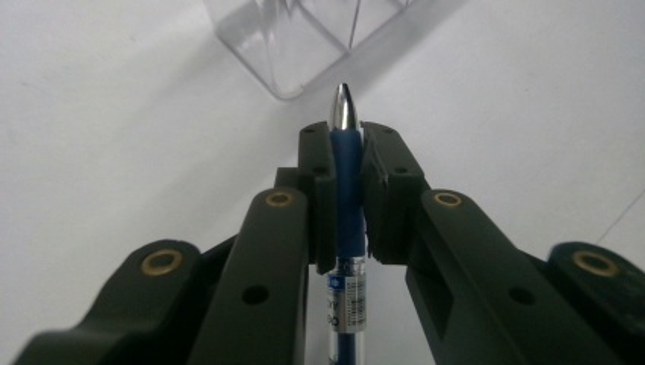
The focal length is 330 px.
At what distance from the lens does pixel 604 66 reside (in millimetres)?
171

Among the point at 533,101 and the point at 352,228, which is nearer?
the point at 352,228

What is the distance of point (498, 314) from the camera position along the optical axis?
0.050m

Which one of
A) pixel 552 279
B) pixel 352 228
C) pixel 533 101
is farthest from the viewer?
pixel 533 101

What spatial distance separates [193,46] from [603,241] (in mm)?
215

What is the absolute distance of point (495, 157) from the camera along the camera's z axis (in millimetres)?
155

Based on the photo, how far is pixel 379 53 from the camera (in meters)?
0.169

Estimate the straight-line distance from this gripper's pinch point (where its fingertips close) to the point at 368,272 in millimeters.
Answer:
56

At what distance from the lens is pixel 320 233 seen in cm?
8.4

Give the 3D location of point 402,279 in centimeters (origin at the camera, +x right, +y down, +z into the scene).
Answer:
(3.4, 4.1, 14.0)

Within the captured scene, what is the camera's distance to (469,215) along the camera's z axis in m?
0.074

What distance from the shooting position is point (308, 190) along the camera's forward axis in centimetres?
8.5

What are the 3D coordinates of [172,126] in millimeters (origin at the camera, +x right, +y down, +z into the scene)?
(-71, -26, 155)

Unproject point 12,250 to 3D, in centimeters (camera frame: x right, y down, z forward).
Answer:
(-13.0, 2.8, 13.8)

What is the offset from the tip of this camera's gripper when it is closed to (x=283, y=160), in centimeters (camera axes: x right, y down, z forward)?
(-2.3, -0.6, 4.5)

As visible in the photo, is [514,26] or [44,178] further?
[514,26]

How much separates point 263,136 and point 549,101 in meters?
0.143

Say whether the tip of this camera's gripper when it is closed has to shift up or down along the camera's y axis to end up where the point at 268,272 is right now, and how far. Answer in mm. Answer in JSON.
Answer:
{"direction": "down", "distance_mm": 21}

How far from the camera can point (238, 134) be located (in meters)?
0.155

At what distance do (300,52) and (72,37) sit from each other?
116mm

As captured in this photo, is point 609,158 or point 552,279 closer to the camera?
point 552,279

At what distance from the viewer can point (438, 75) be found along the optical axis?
16.6cm

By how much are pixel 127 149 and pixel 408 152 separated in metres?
0.128

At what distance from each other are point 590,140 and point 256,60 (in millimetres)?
168

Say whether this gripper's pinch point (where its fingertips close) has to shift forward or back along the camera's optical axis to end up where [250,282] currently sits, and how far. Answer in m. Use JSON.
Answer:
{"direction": "back", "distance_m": 0.051}

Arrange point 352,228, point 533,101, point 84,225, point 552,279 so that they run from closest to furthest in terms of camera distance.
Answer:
1. point 552,279
2. point 352,228
3. point 84,225
4. point 533,101
